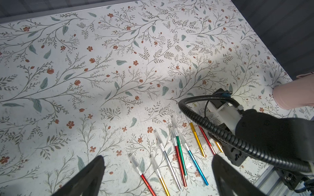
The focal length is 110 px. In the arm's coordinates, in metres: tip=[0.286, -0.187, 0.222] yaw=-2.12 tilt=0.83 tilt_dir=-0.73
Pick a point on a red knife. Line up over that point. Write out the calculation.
Red knife: at (147, 182)
Spot straight below the gripper: (141, 146)
Gap right in the picture ≈ 0.019 m
Gap up in the picture ≈ -0.075 m
Picture right, in the arm's axes = (cos(yaw), sin(yaw)) = (cos(-2.12), sin(-2.12)) = (-0.522, -0.853)
Picture up, in the arm's axes = (-sin(yaw), cos(yaw)) = (0.853, -0.522)
Move = gap right * picture right + gap up * picture up = 0.019 * (-0.522, -0.853) + (-0.075) * (0.853, -0.522) = (-0.074, 0.023) m
New position = tip + move = (0.286, -0.187) + (-0.074, 0.023) = (0.212, -0.164) m
Distance to move = sqrt((-0.074)^2 + 0.023^2) = 0.077 m
Already lined up (within 0.02 m)? 0.077 >= 0.02, so no
